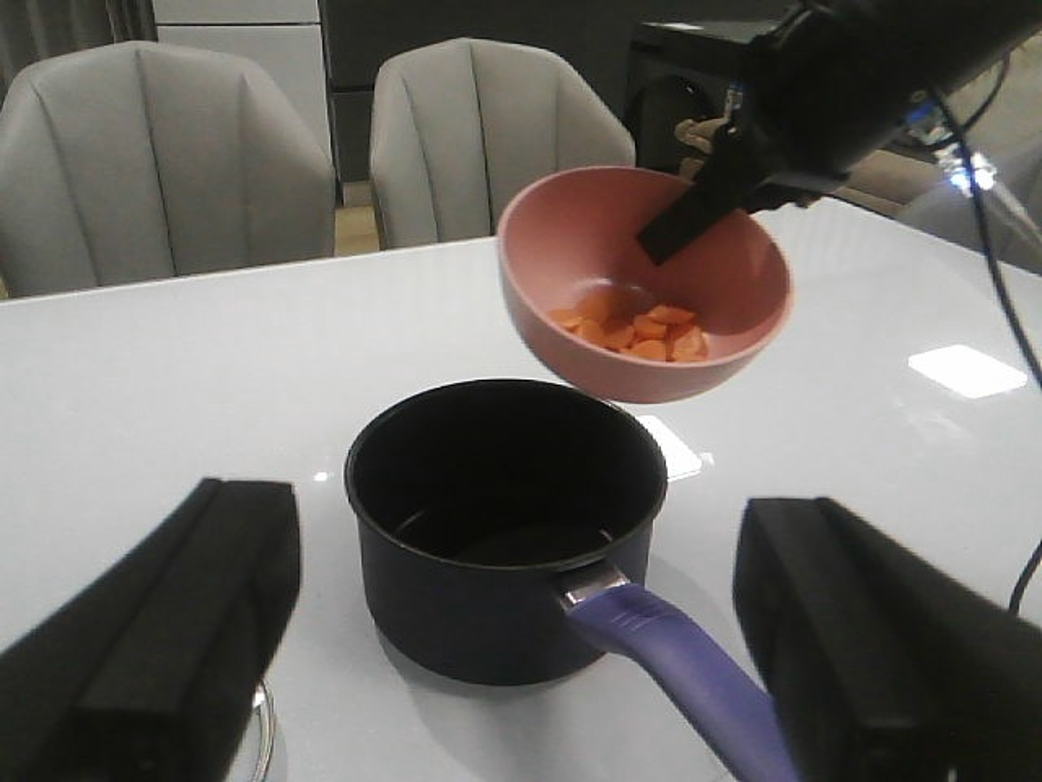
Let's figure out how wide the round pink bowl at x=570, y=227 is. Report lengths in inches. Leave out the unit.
5.0
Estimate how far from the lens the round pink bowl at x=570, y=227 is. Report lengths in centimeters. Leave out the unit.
39.9
